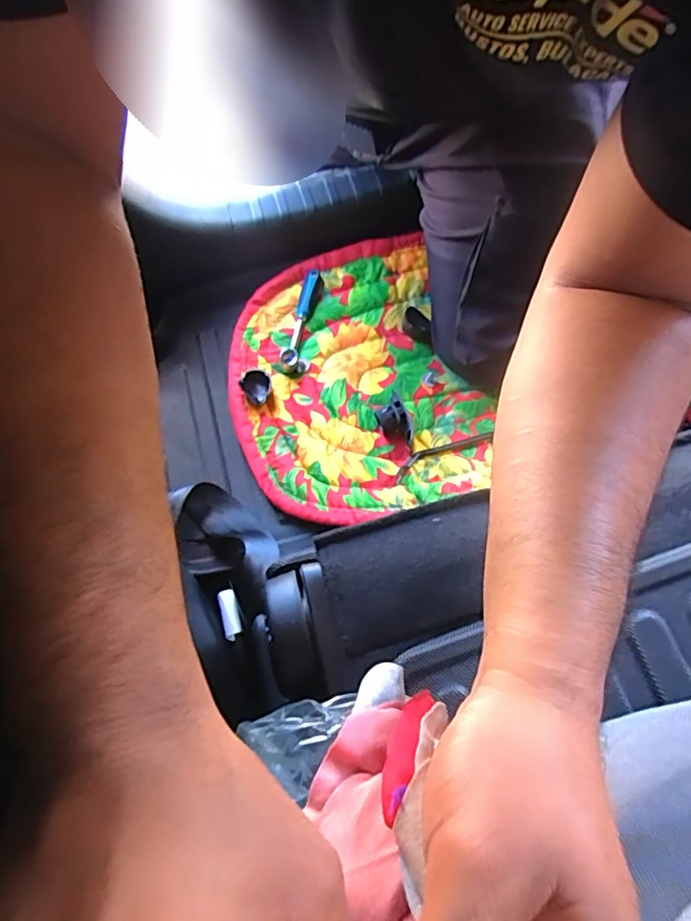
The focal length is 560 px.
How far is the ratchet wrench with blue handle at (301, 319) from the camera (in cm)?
66.5
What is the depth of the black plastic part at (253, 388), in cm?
63.7
